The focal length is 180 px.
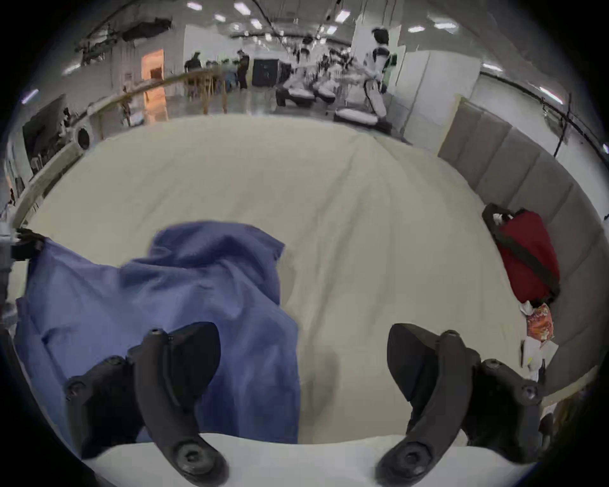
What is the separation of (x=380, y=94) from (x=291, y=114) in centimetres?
146.8

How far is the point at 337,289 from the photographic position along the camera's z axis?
0.180m

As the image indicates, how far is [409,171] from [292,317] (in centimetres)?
48.5

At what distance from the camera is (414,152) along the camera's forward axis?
57.3 centimetres

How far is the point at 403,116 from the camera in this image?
7.138ft

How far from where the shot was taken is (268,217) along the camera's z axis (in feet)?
0.753

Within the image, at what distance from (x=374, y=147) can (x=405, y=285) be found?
1.578 ft

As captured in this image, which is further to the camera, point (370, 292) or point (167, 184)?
point (167, 184)

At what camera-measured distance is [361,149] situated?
0.457 m

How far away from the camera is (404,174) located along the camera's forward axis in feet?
1.298

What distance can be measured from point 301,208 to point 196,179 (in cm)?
19.5

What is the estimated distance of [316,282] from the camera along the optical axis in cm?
18.2

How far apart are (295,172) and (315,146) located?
15.4cm

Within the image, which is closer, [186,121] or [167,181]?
[167,181]

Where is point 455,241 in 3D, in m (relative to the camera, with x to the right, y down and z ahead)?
(0.286, -0.005, 0.264)

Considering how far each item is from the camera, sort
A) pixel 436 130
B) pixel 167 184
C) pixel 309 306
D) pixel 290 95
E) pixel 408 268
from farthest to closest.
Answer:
1. pixel 290 95
2. pixel 436 130
3. pixel 167 184
4. pixel 408 268
5. pixel 309 306

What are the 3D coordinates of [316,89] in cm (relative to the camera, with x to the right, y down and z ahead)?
(25.9, -348.8, 308.0)

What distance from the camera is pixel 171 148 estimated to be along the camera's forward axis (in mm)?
351

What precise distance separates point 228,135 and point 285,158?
21.8 cm

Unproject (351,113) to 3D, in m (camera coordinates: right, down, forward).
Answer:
(0.529, -1.470, 1.635)

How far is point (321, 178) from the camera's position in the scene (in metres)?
0.311

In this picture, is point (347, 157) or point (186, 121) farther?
point (186, 121)

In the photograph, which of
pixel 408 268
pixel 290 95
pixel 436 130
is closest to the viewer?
pixel 408 268
